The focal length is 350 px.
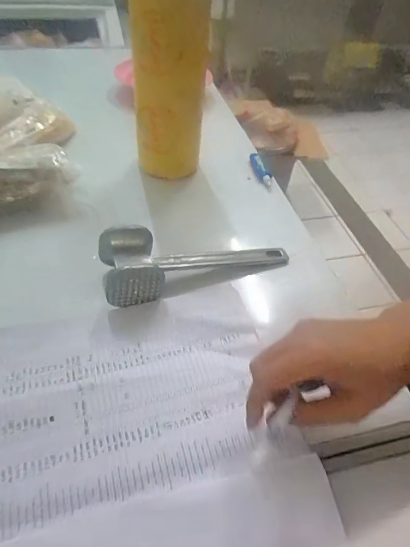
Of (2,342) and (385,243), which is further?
(385,243)

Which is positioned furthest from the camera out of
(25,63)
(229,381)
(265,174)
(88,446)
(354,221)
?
(354,221)

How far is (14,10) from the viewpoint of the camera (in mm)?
1710

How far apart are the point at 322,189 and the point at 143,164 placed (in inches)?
59.39

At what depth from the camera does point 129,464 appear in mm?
293

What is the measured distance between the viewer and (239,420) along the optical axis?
320 mm

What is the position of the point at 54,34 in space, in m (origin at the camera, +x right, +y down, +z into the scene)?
(-0.793, -1.258, 1.891)

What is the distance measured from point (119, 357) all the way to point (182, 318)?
7.7 cm

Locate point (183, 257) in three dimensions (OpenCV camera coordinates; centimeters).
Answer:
(-2.6, -1.9, 42.4)

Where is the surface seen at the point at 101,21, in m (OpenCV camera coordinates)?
(-0.533, -1.292, 1.845)

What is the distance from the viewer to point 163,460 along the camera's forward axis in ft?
0.977

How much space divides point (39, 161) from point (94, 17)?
1775 mm

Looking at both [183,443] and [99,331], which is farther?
[99,331]

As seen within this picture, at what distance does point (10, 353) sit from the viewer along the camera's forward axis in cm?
34.3

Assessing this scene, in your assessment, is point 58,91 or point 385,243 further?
point 385,243

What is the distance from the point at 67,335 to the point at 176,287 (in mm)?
133

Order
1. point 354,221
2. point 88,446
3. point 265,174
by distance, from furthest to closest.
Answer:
point 354,221, point 265,174, point 88,446

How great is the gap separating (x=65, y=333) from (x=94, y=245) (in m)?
0.246

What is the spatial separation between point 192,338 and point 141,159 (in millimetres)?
330

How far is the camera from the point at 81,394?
32.7cm

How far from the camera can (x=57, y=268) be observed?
593 mm

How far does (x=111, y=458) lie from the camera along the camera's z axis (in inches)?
11.63

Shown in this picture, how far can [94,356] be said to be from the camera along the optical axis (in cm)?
35.3
